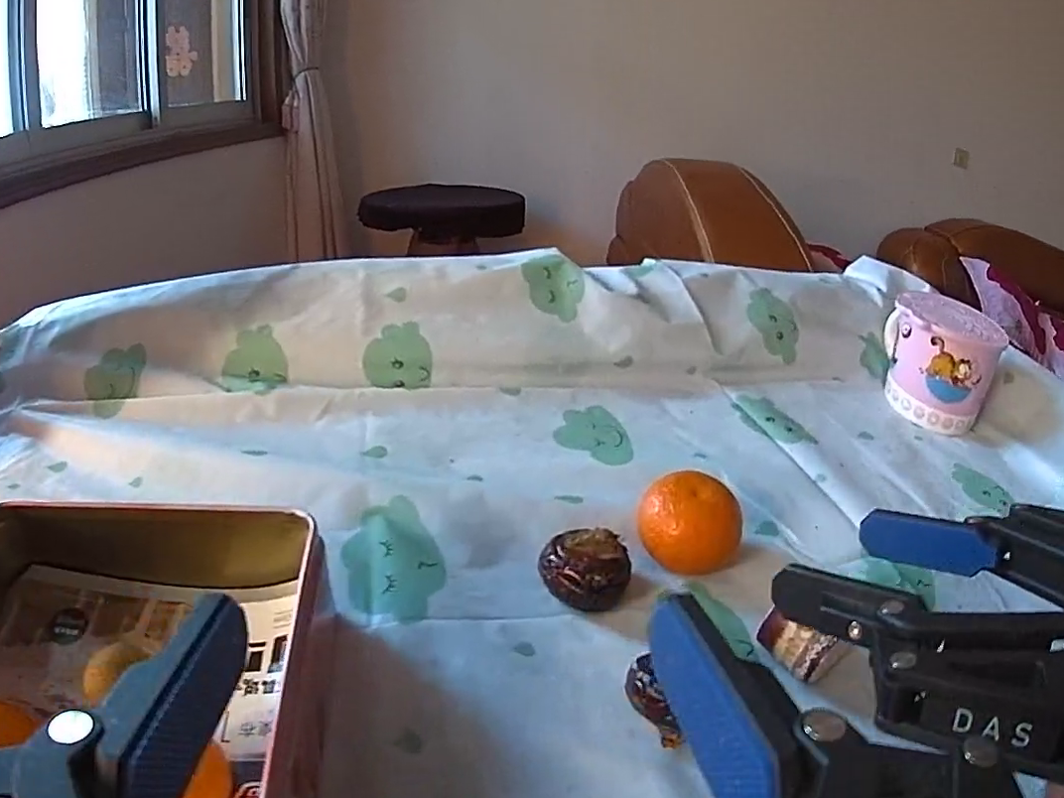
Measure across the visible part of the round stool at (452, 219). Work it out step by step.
Physical span ≈ 58.0 cm
Opposite edges: (358, 219), (525, 219)
Span in pixels = 525 - 358 = 167 px
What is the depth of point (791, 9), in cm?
167.6
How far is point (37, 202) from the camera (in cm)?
104.9
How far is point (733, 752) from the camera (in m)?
0.075
